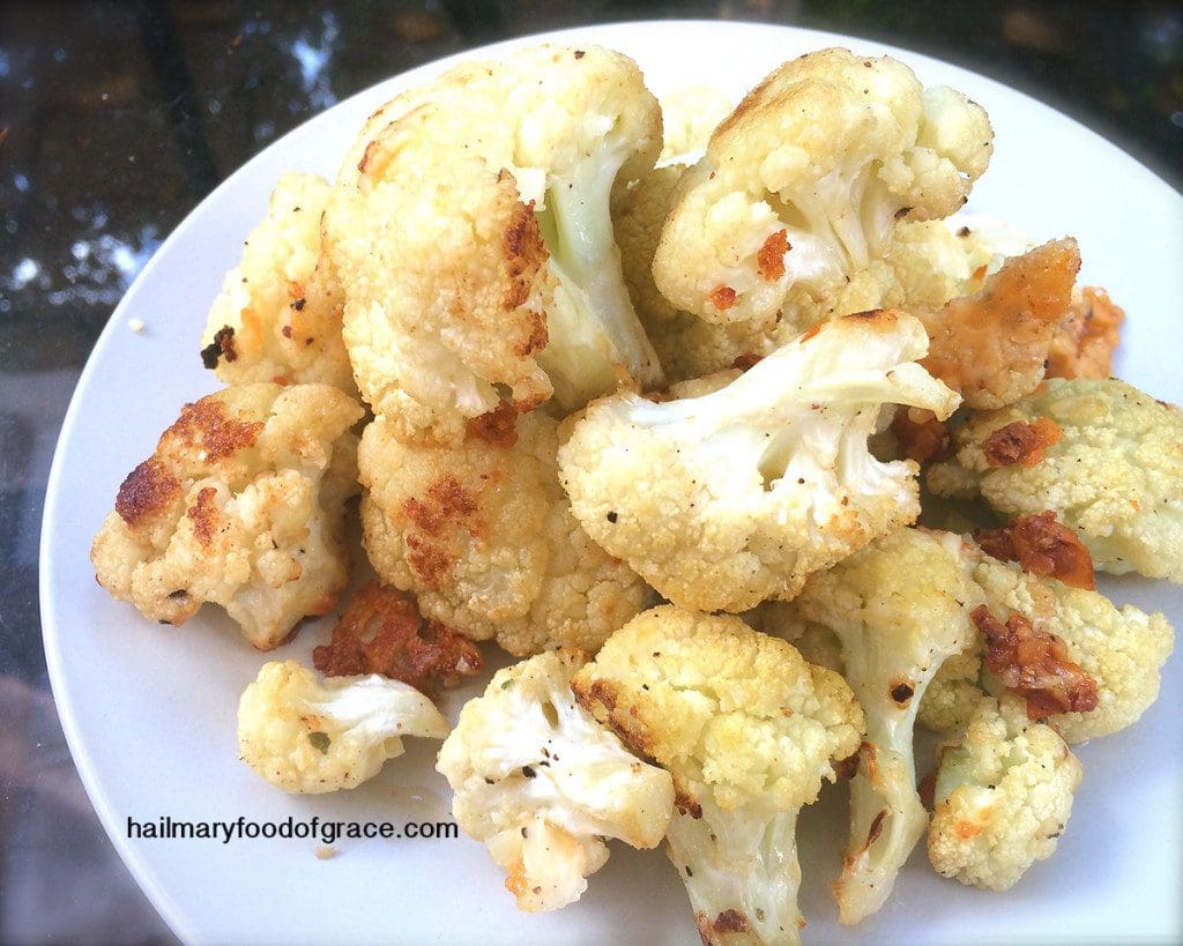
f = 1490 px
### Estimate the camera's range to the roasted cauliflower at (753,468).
22.5 cm

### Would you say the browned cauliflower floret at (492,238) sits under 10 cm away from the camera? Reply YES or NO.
NO

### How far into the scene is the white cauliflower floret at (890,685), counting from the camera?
22.9 cm

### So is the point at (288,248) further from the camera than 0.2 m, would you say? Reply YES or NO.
YES

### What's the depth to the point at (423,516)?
24.2 cm

